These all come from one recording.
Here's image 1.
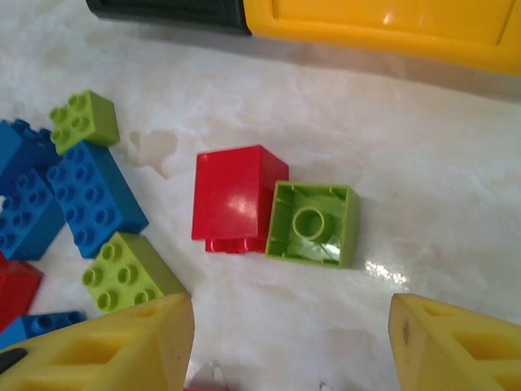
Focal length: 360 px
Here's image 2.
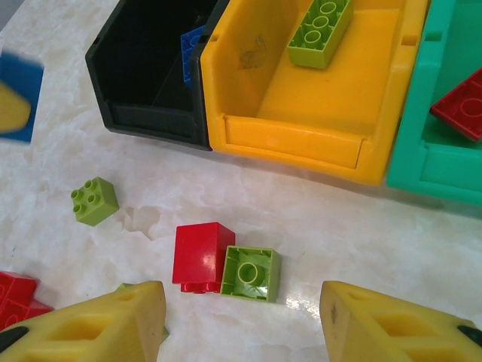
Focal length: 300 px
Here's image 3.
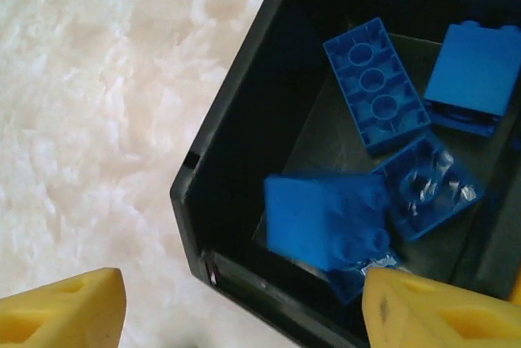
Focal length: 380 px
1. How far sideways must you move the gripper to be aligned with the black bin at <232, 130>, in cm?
left: 0.4
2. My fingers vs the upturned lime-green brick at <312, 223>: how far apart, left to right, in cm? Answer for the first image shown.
right: 0.9
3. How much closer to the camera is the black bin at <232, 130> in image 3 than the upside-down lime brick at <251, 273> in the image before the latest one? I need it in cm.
2.6
